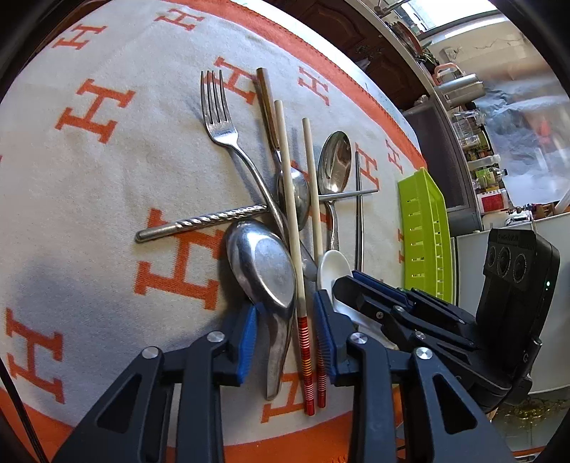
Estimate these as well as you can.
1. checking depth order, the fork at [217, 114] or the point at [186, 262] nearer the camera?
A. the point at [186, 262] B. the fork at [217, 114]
A.
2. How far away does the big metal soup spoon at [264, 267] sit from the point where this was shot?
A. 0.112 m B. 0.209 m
A.
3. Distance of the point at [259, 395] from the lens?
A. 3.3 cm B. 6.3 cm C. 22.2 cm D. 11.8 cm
D.
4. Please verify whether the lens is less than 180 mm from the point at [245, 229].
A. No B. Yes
B.
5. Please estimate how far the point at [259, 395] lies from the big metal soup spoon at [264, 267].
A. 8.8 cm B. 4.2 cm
A.
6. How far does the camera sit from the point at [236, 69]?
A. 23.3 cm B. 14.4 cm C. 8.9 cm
B.
